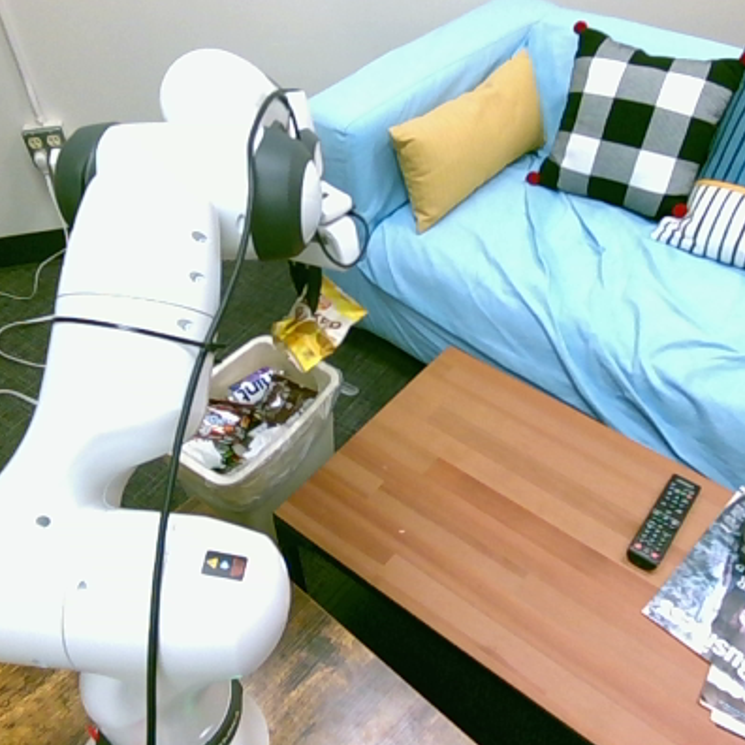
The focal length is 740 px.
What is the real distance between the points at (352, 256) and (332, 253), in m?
0.03
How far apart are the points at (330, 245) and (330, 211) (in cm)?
5.5
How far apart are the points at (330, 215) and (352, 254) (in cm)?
7.3
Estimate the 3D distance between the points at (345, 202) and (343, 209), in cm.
1.2
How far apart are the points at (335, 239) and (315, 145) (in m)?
0.15
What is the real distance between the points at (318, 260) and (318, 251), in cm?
1.6
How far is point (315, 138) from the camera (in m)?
0.97
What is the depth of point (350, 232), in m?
1.09
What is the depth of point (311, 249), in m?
1.12
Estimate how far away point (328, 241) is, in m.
1.09
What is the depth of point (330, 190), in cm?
108.9
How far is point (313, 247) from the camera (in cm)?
111.5
